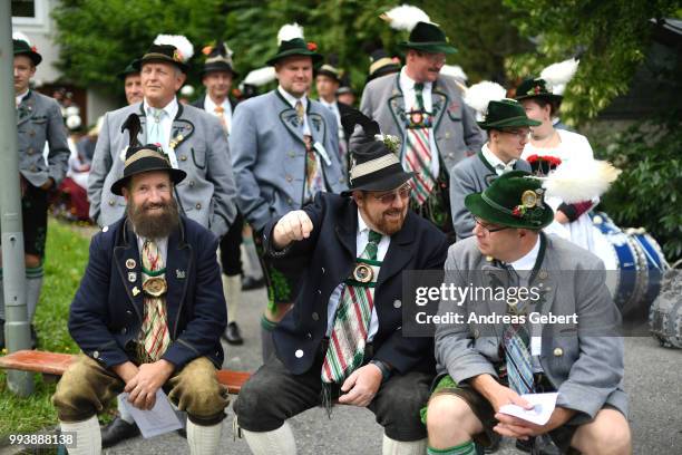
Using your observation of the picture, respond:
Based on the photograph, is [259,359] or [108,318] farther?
[259,359]

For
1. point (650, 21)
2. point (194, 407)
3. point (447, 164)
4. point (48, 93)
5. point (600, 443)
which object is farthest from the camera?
point (48, 93)

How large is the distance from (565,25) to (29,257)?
6160mm

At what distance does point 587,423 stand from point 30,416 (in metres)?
3.43

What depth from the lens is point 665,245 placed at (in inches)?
319

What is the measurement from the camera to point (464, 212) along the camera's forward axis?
5223 mm

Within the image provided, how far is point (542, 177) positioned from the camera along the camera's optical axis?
3916 mm

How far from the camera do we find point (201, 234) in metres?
4.70

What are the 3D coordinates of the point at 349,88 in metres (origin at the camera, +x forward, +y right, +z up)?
(11.20, 0.11, 1.82)

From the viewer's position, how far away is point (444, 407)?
12.2 feet

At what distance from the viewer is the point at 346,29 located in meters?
16.3

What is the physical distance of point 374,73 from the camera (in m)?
8.27

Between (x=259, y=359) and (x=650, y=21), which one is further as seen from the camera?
(x=650, y=21)

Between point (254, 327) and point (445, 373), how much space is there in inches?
164

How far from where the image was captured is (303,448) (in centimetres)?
508

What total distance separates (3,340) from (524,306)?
14.3ft

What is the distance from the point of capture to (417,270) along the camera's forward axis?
13.9ft

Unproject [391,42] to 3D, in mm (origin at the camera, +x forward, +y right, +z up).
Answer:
(14875, 882, 3209)

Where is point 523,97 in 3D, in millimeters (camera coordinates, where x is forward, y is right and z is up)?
(5848, 1246, 888)

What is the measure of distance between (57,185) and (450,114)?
10.00ft

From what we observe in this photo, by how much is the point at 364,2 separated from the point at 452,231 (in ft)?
32.8

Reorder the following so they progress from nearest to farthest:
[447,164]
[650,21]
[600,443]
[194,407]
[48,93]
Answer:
[600,443] < [194,407] < [447,164] < [650,21] < [48,93]

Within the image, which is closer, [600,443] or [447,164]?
[600,443]
